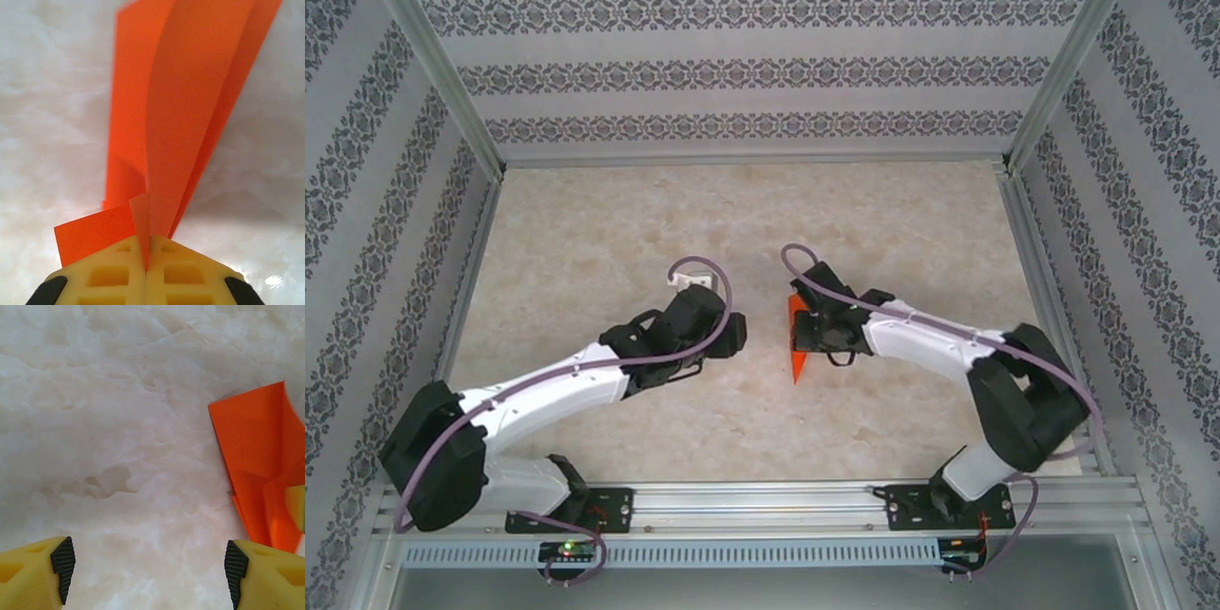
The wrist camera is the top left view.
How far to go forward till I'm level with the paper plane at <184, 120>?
5.3 cm
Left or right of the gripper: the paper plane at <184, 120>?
right
